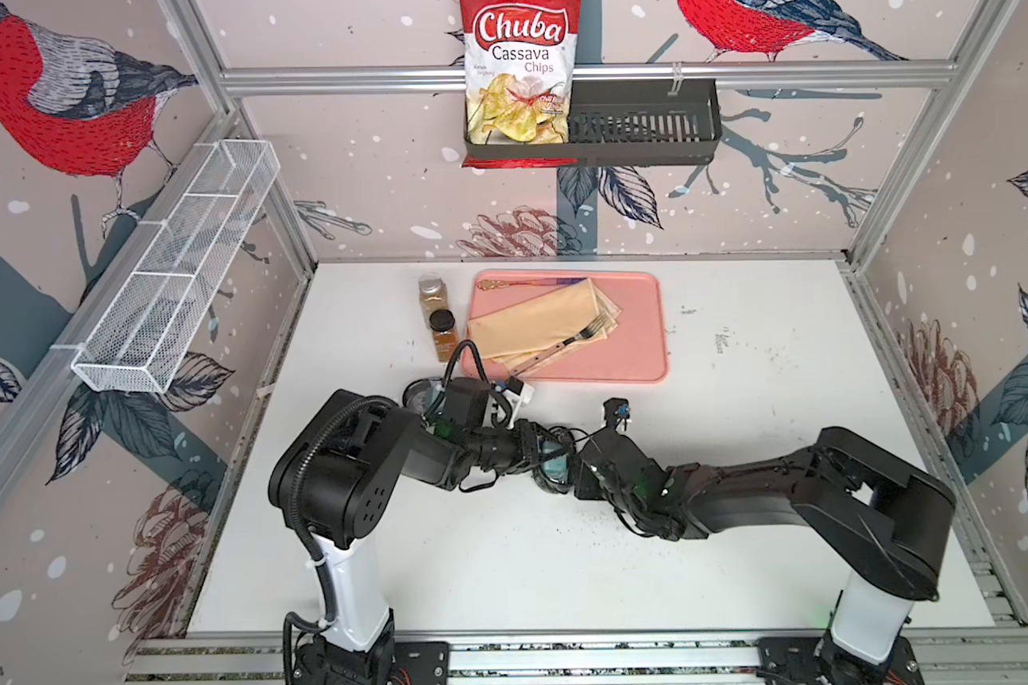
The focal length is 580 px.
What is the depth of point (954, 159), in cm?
100.6
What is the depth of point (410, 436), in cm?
55.9
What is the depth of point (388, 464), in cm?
52.4
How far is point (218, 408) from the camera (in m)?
0.97
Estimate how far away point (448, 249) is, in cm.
125.6
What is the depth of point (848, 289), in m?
1.20
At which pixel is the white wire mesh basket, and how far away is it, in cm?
(221, 186), 91.0 cm
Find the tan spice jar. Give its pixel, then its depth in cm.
(432, 292), 104.8 cm
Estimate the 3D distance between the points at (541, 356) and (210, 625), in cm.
62.8
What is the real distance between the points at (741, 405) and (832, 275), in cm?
40.8
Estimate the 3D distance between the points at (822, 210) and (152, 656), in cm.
135.2
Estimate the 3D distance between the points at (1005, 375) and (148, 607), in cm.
127.5
